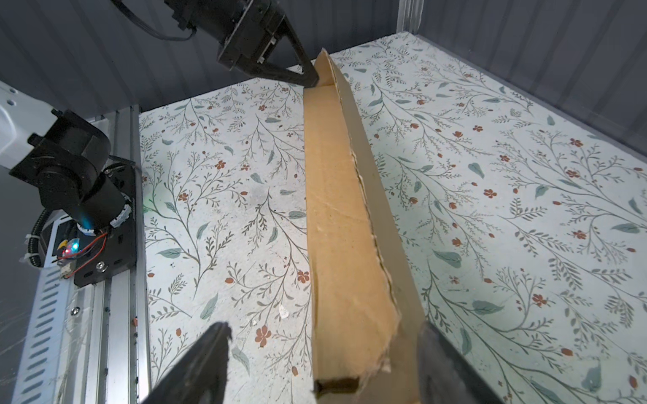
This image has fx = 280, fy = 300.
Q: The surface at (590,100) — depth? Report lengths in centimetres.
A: 49.1 centimeters.
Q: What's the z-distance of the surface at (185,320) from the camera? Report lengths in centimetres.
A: 33.7 centimeters.
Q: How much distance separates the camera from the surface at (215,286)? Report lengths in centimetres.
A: 35.8 centimeters.
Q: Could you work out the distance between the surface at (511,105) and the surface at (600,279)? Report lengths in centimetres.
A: 32.2 centimeters.
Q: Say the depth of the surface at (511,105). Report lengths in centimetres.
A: 52.7 centimeters.
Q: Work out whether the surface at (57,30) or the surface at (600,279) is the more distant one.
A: The surface at (57,30).
